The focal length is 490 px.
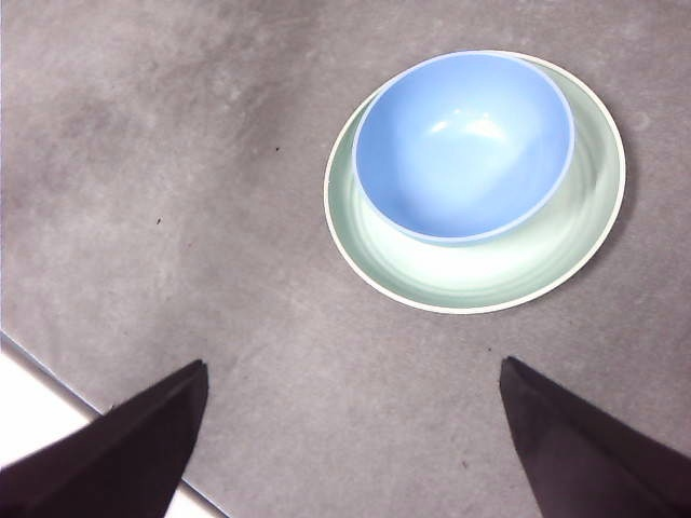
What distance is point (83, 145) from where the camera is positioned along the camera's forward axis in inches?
19.18

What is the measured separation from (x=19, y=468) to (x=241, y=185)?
0.36m

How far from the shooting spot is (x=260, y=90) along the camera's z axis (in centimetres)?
44.6

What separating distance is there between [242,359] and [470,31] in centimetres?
32.2

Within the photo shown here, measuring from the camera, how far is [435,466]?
301 millimetres

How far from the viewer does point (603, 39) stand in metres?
0.37

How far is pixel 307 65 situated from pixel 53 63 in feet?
1.04

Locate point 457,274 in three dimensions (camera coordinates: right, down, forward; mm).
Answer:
(71, 12, 334)

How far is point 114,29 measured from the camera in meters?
0.54

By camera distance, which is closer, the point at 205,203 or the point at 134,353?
the point at 134,353

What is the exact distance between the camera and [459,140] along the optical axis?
0.37 meters

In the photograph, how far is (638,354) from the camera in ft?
0.95

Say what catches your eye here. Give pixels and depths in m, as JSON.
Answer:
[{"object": "plate", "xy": [588, 231], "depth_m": 0.309}, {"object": "bowl", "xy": [464, 146], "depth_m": 0.370}]

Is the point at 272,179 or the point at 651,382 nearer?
the point at 651,382

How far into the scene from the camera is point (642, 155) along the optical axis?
331mm

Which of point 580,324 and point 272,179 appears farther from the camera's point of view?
point 272,179

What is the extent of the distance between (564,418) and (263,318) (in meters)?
0.30

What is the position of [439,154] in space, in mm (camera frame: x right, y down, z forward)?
(66, -79, 372)
